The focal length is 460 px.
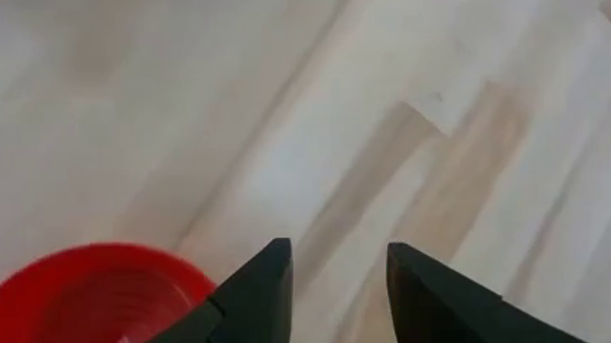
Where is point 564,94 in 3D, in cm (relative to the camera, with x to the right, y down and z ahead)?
(18.7, -5.5, 33.5)

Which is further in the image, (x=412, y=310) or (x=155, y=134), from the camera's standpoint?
(x=155, y=134)

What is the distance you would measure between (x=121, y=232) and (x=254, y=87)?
10.8 cm

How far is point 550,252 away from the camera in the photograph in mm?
327

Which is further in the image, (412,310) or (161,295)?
(161,295)

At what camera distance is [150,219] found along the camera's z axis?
0.24 meters

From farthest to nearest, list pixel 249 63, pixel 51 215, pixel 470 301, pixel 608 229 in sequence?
pixel 608 229 > pixel 249 63 > pixel 51 215 > pixel 470 301

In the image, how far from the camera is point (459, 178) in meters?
0.31

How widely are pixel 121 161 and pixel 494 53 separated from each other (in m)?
0.25

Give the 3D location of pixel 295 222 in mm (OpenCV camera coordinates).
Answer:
(-6, 30, 270)

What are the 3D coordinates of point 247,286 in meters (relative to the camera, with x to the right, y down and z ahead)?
(-0.010, 0.020, 0.080)

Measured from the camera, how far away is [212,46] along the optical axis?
0.848 ft

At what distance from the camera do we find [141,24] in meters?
0.25

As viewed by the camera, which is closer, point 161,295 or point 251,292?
point 251,292

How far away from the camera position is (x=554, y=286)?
32.5cm

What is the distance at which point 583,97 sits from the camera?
0.34m

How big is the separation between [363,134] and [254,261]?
0.21m

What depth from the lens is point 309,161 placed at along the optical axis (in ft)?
0.91

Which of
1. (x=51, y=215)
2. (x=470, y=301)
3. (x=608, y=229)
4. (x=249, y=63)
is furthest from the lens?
(x=608, y=229)

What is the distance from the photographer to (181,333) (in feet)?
0.21

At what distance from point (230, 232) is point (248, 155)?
45mm

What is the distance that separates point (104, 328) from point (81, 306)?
0.052 feet

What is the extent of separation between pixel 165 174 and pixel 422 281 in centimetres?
19.3
